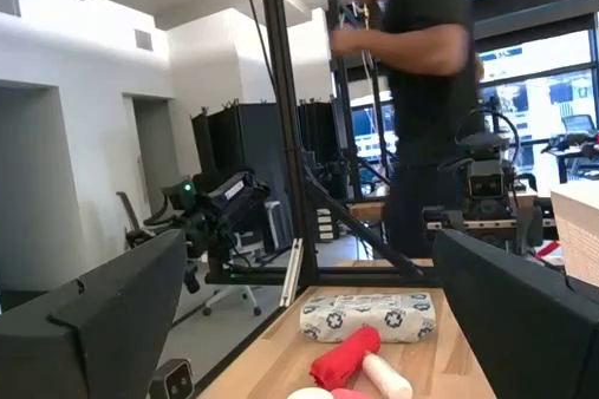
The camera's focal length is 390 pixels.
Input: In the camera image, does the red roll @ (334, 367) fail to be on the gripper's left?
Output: yes
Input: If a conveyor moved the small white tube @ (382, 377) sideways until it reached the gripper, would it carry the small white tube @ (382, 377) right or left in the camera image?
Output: left
